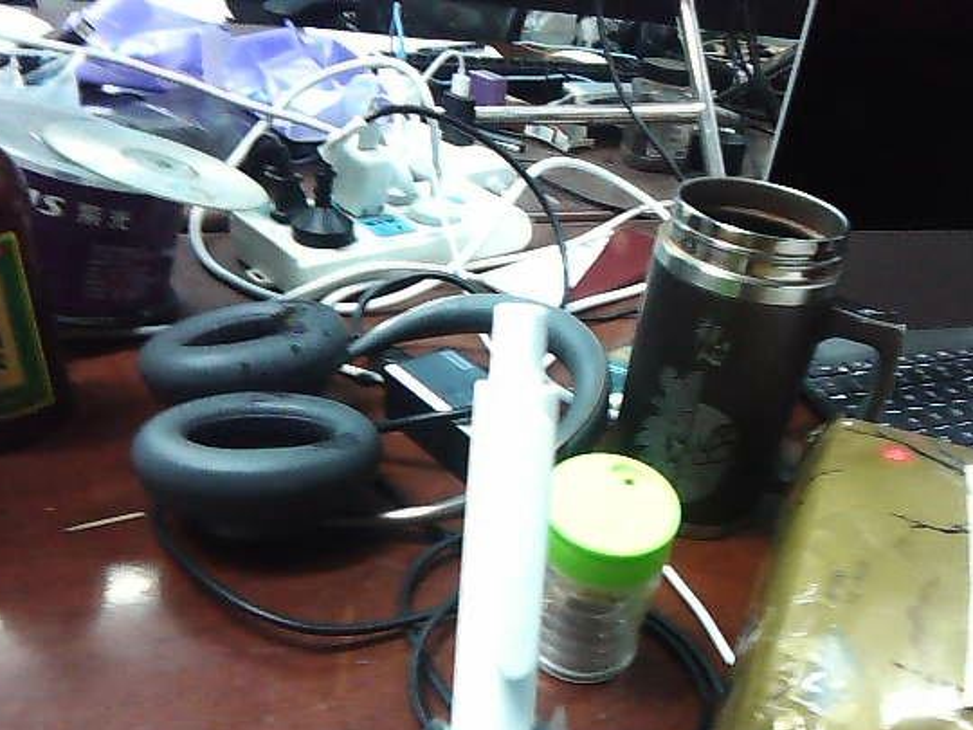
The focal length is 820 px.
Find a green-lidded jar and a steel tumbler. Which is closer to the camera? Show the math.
Green-lidded jar: pixel (602, 568), depth: about 27.7 cm
Steel tumbler: pixel (737, 361), depth: about 34.8 cm
Depths: 27.7 < 34.8
Closer: green-lidded jar
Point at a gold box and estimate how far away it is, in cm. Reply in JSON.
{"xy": [872, 631], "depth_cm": 23.7}
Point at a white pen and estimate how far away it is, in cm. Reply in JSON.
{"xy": [503, 543], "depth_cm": 9.8}
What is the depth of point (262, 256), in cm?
55.2
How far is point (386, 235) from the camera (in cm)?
56.6
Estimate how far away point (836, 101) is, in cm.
37.4
